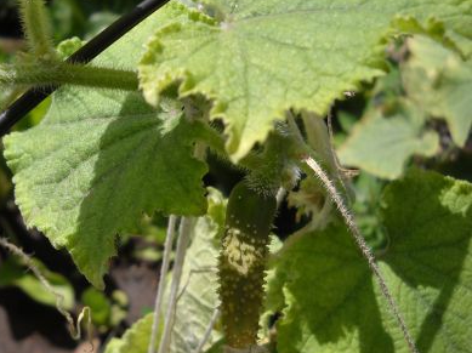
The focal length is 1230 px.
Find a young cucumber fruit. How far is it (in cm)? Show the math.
Location: (244, 262)
Opposite edges: (237, 347), (246, 181)
Size in pixels = sqrt((246 - 237)**2 + (347 - 181)**2) = 166 px
True size ~ 5.6 cm
Distance = focal length * true size / size in pixels = 1230 * 5.6 / 166 = 41.5 cm
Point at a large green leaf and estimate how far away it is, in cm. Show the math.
Location: (104, 160)
Opposite edges: (56, 243), (180, 7)
Size in pixels = sqrt((180 - 56)**2 + (243 - 7)**2) = 267 px
True size ~ 9.2 cm
Distance = focal length * true size / size in pixels = 1230 * 9.2 / 267 = 42.4 cm
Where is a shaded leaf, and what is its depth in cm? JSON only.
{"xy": [195, 296], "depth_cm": 54.5}
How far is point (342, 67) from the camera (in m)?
0.354
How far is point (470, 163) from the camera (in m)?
0.731
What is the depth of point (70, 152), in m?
0.439
